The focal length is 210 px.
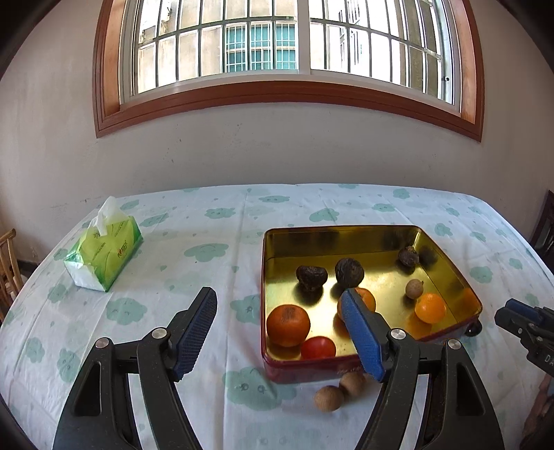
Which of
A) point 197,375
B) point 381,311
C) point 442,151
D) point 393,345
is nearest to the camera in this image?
point 393,345

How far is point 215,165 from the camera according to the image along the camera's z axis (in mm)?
628

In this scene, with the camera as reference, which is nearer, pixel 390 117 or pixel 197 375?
pixel 197 375

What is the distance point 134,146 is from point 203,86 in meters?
0.31

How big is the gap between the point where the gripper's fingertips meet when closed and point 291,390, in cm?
10.4

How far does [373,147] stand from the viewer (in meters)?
0.60

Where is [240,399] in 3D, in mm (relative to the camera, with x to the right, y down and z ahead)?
(-32, 142, 140)

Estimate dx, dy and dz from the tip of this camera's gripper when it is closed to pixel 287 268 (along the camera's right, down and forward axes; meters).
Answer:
(0.012, 0.010, 0.153)

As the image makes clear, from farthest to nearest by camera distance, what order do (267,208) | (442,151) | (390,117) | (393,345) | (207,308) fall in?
(442,151), (390,117), (267,208), (207,308), (393,345)

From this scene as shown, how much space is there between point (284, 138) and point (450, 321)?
0.60 metres

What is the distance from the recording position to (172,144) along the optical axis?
1.910 feet

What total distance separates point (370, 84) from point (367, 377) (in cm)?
80.8

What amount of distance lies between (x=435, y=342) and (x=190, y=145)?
727 millimetres

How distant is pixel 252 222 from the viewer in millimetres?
389

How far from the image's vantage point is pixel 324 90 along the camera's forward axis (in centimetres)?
50.3

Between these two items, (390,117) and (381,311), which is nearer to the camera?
(381,311)

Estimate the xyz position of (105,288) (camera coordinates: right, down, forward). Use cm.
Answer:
(-25.1, 7.8, 22.7)

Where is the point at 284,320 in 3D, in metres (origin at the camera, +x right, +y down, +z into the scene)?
(0.006, 0.077, 0.179)

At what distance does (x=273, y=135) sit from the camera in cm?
58.7

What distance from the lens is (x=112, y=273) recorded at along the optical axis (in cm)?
24.2

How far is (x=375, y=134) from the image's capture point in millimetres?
580

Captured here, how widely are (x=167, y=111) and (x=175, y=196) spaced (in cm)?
29.3

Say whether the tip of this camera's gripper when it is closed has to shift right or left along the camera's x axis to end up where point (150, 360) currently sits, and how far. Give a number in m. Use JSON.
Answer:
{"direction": "left", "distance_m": 0.044}

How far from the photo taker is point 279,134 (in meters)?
0.58

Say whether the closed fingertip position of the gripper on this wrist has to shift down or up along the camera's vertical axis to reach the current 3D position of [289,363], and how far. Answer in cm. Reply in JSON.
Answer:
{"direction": "down", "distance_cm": 5.5}

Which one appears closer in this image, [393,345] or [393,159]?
[393,345]

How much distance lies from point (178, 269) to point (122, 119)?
24.77 inches
